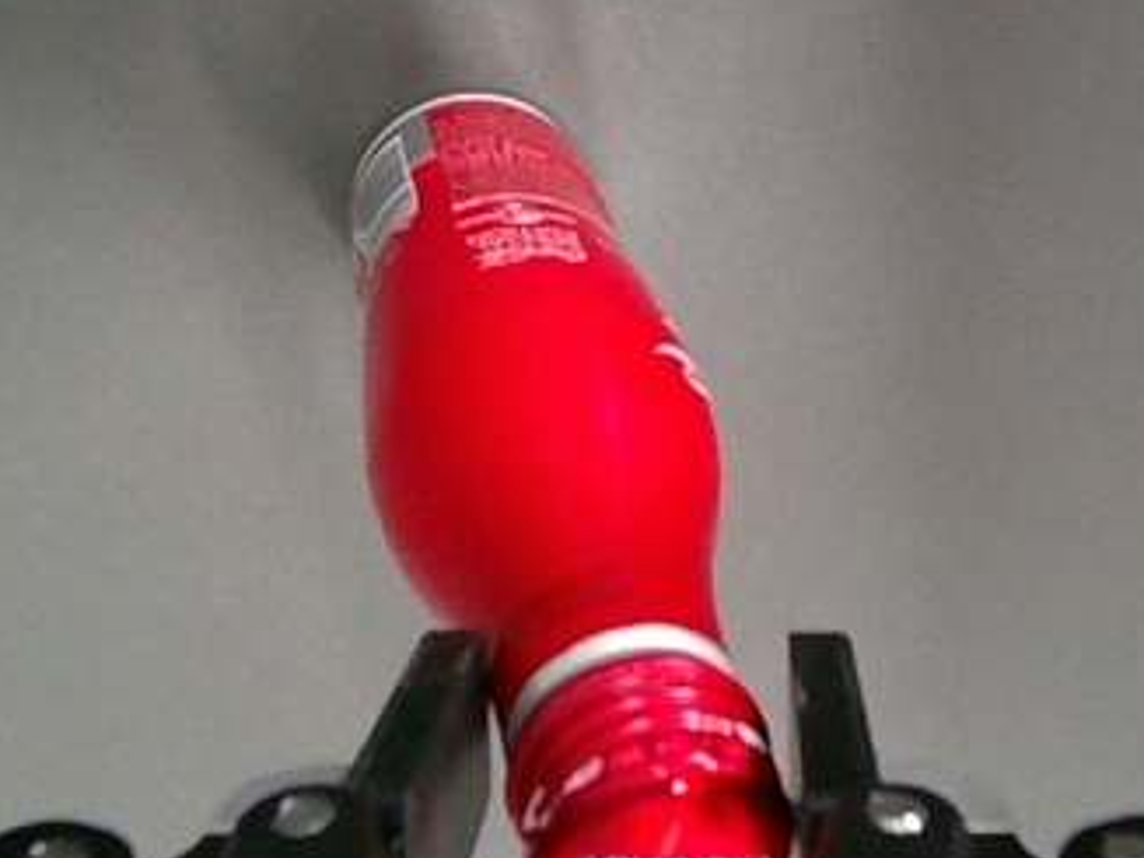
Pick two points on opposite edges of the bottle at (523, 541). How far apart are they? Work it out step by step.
Real size ≈ 4.5 cm
Edge pixels: (411, 579), (723, 475)
Size in the image = √((723 - 411)² + (579 - 475)²) = 329 px
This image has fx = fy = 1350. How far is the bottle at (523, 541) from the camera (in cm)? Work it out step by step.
Depth = focal length · real size / size in the image = 1350 · 4.5 / 329 = 18.5 cm
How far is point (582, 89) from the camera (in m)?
0.296
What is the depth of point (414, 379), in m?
0.195
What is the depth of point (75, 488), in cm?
29.9
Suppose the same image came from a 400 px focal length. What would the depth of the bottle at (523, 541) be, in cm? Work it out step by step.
Depth = focal length · real size / size in the image = 400 · 4.5 / 329 = 5.5 cm
